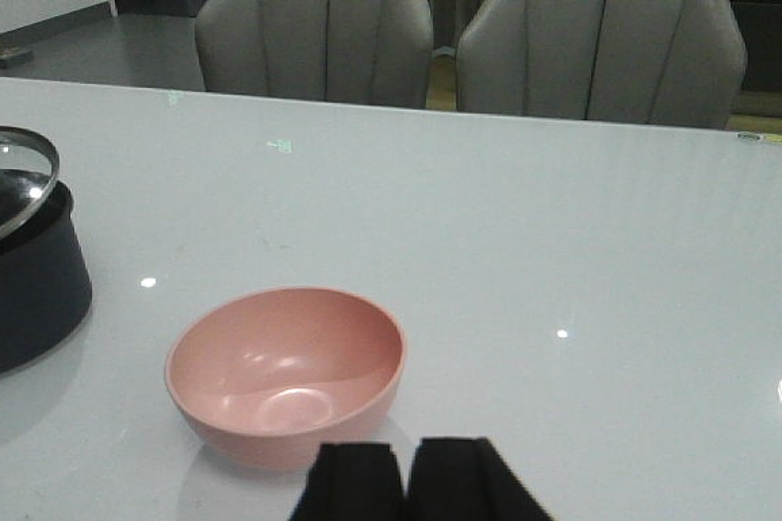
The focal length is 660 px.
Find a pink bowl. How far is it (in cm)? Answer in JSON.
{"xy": [287, 371], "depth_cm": 43.5}
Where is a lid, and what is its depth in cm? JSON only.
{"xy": [4, 154], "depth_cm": 51.2}
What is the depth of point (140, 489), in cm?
37.7
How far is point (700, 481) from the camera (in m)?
0.38
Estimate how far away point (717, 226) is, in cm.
63.4
